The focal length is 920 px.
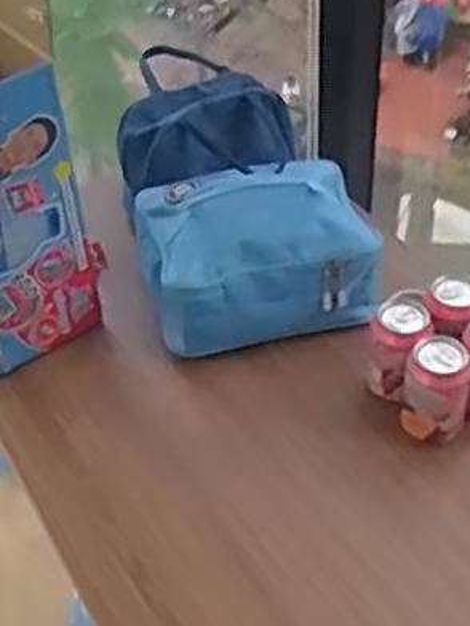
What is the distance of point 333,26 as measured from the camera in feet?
4.67

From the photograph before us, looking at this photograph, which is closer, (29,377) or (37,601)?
(29,377)

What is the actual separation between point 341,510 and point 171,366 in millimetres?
263

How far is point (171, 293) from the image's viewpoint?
1.05m

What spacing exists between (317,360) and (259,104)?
14.24 inches

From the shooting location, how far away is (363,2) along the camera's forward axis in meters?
1.42

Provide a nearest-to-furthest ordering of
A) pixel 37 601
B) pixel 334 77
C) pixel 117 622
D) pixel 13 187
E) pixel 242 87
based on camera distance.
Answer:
pixel 117 622 → pixel 13 187 → pixel 242 87 → pixel 334 77 → pixel 37 601

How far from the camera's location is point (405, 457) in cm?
100.7

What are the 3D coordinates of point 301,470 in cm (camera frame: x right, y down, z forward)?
(7.0, 16.7, 98.9)

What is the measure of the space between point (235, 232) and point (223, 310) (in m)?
0.09

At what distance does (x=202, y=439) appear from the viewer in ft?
3.35

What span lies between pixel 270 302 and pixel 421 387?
20.4 centimetres

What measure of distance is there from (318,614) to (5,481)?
4.469ft

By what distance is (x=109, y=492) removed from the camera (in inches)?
38.72

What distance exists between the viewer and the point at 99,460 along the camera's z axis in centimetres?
101.1

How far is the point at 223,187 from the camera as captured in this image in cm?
110.8

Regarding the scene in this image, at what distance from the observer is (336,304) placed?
1.11 meters

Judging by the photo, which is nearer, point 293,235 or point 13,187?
point 13,187

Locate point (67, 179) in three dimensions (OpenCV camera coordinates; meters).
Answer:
(-0.184, -0.147, 1.001)

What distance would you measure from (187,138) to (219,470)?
44.1cm

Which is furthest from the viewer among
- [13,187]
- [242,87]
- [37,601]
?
[37,601]

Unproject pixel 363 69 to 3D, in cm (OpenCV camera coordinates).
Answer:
(20.7, -39.4, 149.9)

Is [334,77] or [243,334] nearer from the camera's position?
[243,334]
